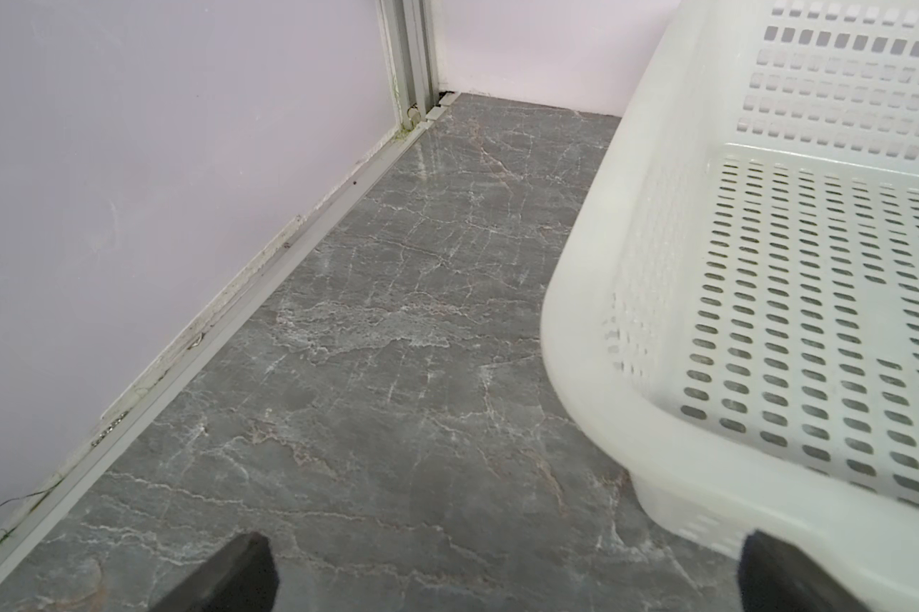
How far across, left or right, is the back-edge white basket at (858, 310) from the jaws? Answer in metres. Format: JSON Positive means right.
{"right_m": 0.183}
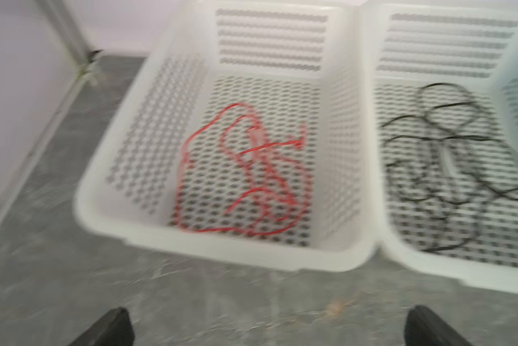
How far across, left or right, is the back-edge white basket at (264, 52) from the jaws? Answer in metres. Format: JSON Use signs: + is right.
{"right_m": 0.009}
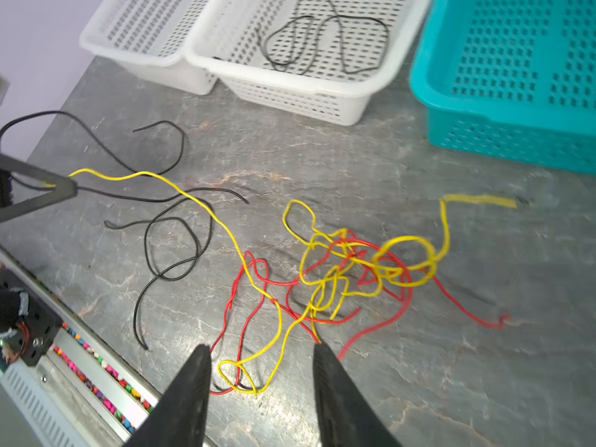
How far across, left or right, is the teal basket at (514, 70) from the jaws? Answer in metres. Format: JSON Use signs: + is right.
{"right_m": 0.304}
